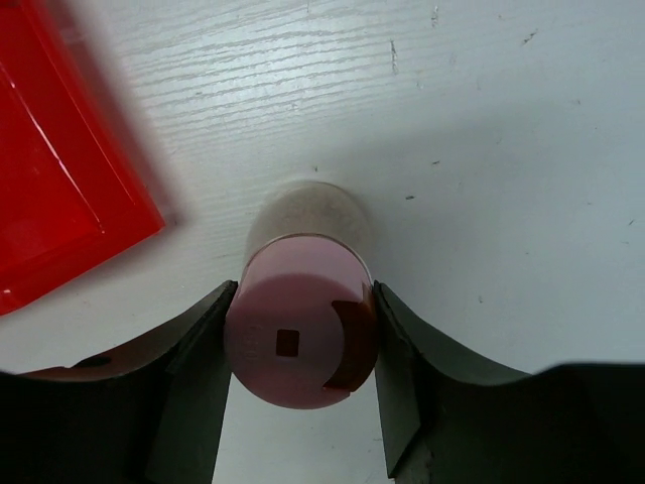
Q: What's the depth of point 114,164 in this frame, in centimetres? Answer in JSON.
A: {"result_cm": 16.9}
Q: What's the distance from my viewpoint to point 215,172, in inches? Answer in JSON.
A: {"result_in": 8.1}
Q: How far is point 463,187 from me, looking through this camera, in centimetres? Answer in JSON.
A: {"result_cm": 20.5}
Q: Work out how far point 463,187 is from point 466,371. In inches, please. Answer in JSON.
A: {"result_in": 6.0}
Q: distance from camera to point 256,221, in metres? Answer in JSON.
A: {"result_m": 0.207}
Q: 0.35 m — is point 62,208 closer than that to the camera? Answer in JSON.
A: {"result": true}
